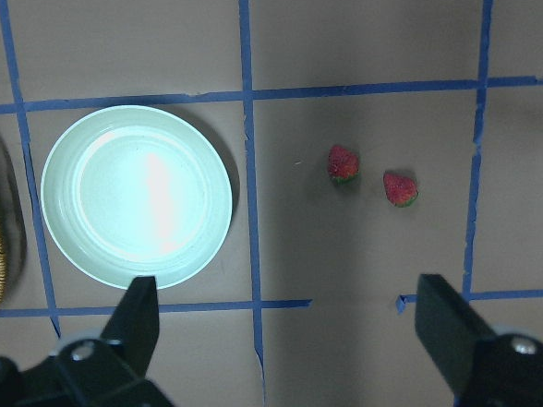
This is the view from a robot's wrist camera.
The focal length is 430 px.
(1) Does 5 inches of forward motion undershoot the pale mint plate @ [135, 197], in terms of where the gripper's fingertips end up? Format: JSON
Solution: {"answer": true}
(2) The pale mint plate @ [135, 197] stays put; if you carried the strawberry @ [343, 161] there, would you move it right or left across the image? Format: JSON
Solution: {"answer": "left"}
(3) If the gripper were moved 20 inches forward, would its fingertips pass beyond the strawberry @ [343, 161]? Format: JSON
Solution: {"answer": true}
